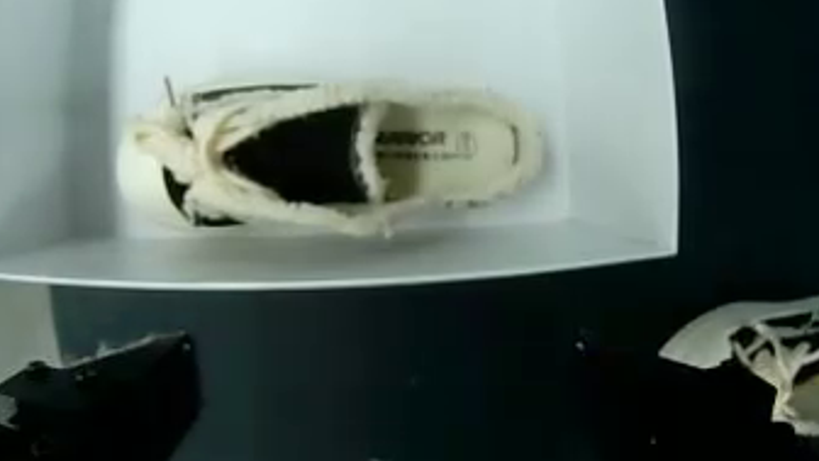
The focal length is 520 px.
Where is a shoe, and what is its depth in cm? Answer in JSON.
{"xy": [330, 157], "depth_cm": 28.5}
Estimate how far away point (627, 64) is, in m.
0.243
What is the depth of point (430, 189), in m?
0.319
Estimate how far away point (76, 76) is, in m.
0.341
